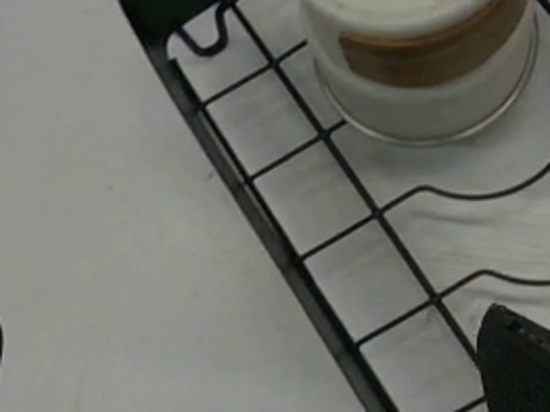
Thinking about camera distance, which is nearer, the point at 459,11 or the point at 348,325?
the point at 459,11

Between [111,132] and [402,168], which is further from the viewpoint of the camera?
[111,132]

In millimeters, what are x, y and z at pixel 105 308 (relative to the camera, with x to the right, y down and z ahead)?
(-69, 42, 331)

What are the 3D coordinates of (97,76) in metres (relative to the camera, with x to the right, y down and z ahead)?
(-0.077, -0.056, 0.354)

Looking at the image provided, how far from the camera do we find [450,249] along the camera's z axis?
0.296 meters

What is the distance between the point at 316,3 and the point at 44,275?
7.20 inches

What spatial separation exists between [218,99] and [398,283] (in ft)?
0.344

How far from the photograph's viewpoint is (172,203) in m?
0.333

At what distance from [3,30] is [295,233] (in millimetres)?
168

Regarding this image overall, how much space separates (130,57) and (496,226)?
0.168 m

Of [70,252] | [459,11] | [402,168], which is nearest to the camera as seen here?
[459,11]

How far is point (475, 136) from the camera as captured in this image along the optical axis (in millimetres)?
295

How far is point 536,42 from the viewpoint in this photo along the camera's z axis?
0.279 metres

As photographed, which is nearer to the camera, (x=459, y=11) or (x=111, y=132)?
(x=459, y=11)

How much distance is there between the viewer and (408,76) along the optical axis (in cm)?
23.2

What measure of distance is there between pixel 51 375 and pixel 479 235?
0.177 metres

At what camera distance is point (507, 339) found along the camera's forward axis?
135 mm

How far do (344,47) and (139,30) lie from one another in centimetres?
8.6

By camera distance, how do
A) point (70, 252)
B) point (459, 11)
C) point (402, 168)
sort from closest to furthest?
point (459, 11)
point (402, 168)
point (70, 252)

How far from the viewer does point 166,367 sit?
0.320 meters

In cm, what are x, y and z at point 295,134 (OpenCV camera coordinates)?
(0.8, -2.8, 32.5)

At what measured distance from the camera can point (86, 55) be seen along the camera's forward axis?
0.357 metres

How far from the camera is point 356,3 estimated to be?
212 mm
